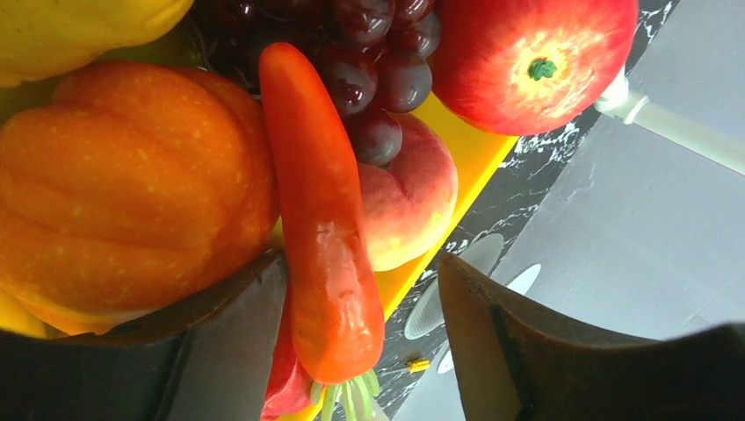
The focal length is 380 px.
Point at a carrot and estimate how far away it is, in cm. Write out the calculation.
Position in the image: (335, 307)
Edges: (284, 234), (361, 225)
Size in the image = √((361 − 284)² + (234 − 225)²) = 78 px
Actual size ≈ 2.4 cm
Depth = focal length × actual size / size in the image = 380 × 2.4 / 78 = 11.7 cm
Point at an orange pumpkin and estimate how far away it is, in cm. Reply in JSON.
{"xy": [141, 208], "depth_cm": 8.2}
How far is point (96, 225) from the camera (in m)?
0.081
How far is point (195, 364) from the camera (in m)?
0.072
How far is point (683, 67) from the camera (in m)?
0.438
